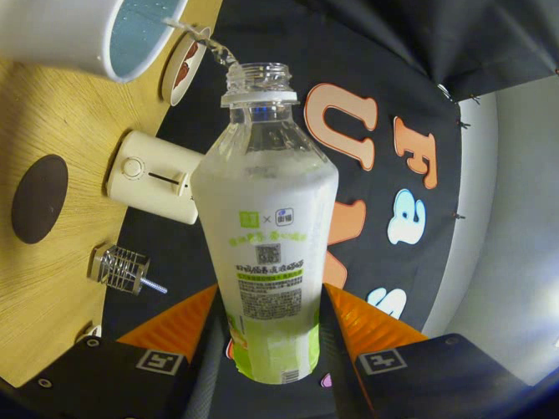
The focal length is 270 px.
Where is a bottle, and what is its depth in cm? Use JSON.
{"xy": [265, 176], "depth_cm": 8.7}
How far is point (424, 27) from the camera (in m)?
0.894
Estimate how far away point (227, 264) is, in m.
0.099
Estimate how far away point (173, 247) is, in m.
0.610
